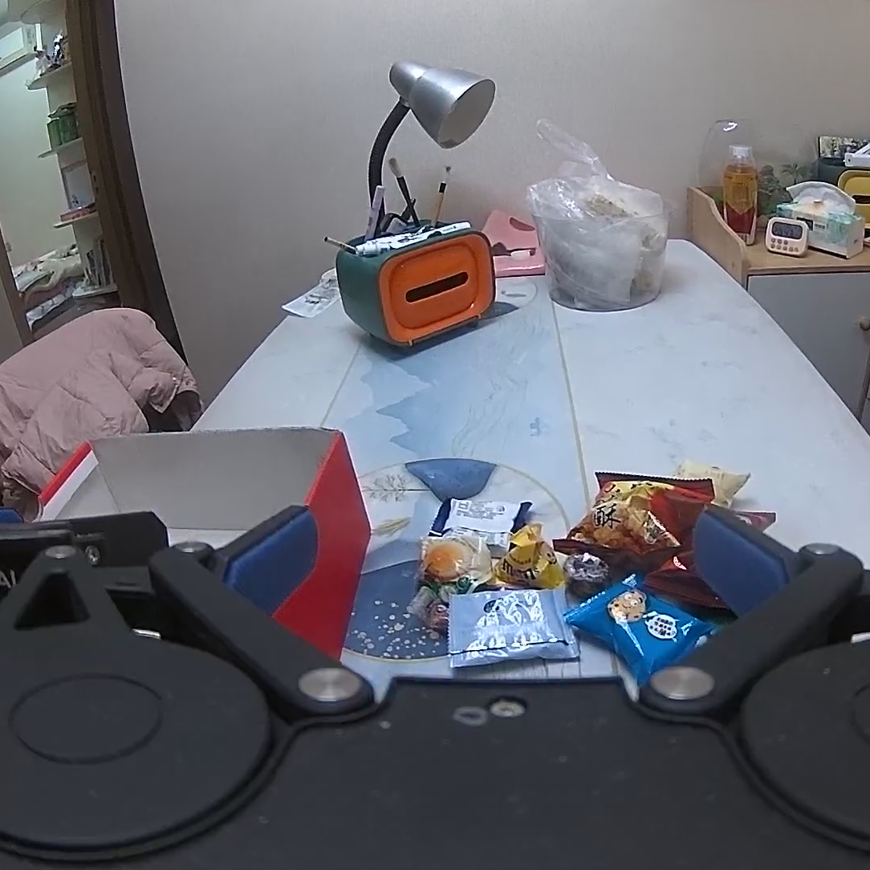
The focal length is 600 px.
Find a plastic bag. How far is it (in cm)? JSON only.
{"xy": [603, 230], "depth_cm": 84.3}
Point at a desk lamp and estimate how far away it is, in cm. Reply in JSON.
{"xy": [448, 103], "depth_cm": 85.7}
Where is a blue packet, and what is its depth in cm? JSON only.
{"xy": [635, 621], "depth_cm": 35.7}
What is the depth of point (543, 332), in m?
0.845
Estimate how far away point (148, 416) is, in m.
1.103
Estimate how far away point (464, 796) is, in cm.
4.2
